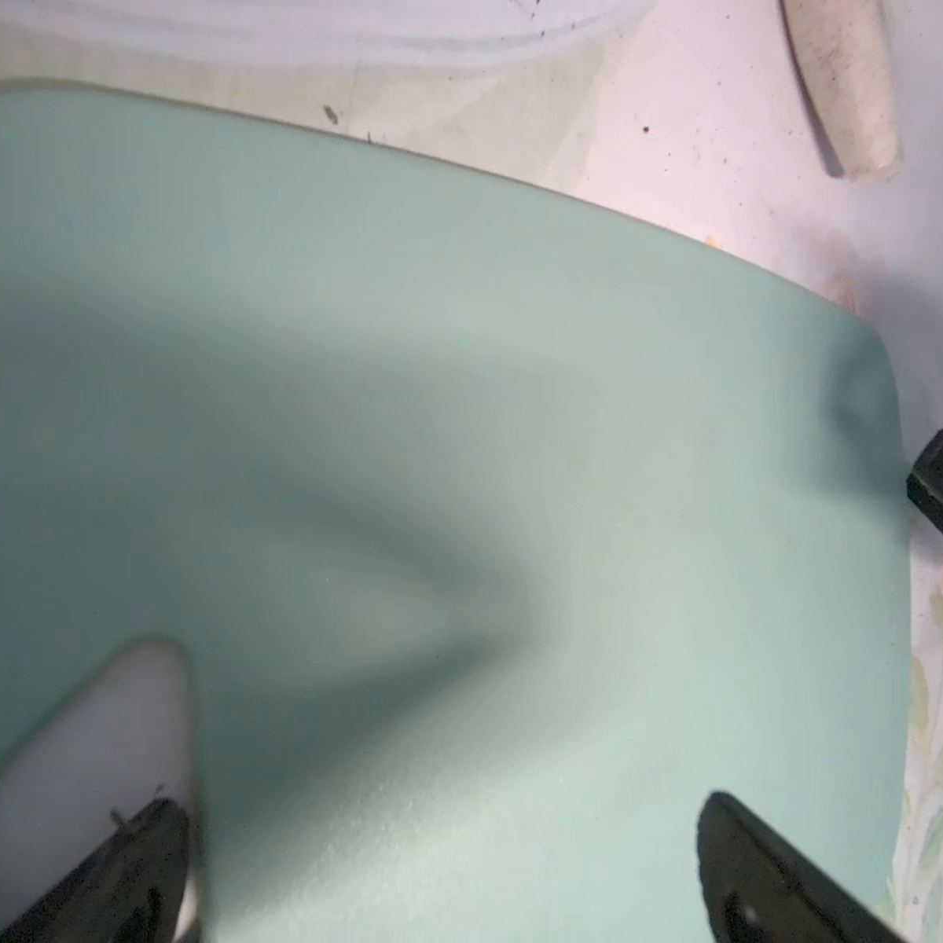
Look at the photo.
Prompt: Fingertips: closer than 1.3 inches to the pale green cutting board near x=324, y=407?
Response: no

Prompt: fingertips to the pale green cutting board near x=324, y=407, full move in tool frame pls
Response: left 1.0 inches, up 2.1 inches, forward 1.7 inches

